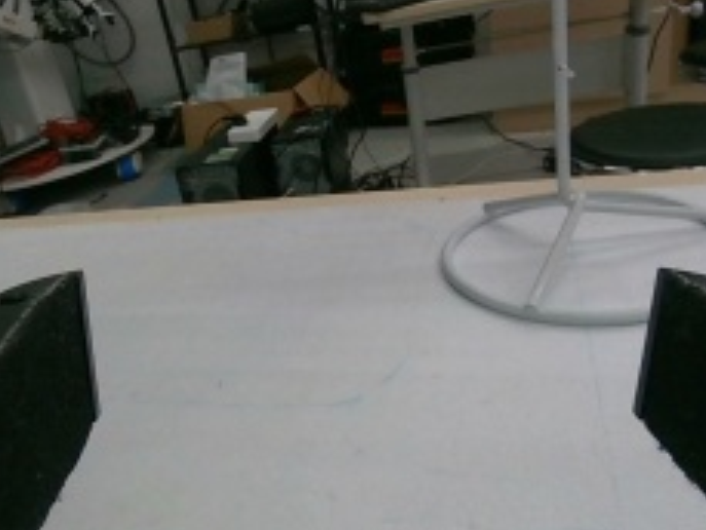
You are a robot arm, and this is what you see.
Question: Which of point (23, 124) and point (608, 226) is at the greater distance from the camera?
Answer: point (23, 124)

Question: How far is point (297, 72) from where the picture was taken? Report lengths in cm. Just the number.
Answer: 276.8

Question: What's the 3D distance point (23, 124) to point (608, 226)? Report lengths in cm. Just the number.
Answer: 292.5

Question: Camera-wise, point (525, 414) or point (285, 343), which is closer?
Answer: point (525, 414)

